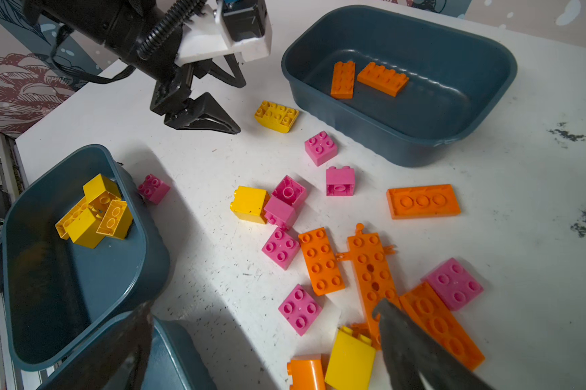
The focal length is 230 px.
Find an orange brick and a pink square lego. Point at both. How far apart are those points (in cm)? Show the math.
Orange brick: pixel (423, 306), depth ≈ 20.8 cm
Pink square lego: pixel (300, 309), depth ≈ 22.4 cm
Difference in the image plane ≈ 11.1 cm
Depth difference = 22.4 - 20.8 = 1.6 cm
Total distance = √(difference in the image plane² + depth difference²) = √(11.1² + 1.6²) = 11.2 cm
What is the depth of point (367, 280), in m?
0.221
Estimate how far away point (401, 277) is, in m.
0.232
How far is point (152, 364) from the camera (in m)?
0.249
